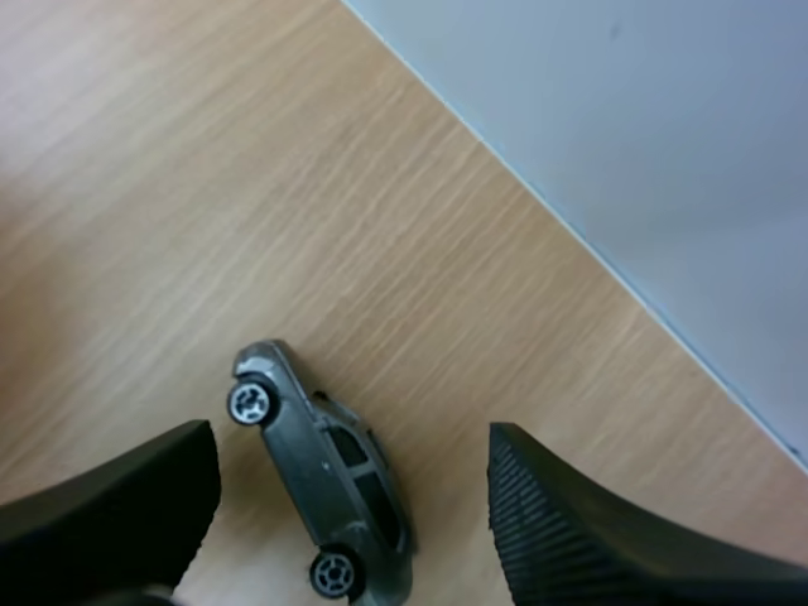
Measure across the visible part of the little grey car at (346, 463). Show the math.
Physical size ≈ 2.3 cm
Edge pixels: (288, 492), (380, 448)
Size in the image = √((380 - 288)² + (492 - 448)²) = 102 px
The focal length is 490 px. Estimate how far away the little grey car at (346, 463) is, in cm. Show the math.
Depth = focal length · physical size / size in the image = 490 · 2.3 / 102 = 11.0 cm
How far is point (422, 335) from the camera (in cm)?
13.1
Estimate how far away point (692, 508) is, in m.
0.129
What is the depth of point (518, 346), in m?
0.132
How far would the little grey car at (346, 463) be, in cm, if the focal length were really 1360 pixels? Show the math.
Depth = focal length · physical size / size in the image = 1360 · 2.3 / 102 = 30.7 cm
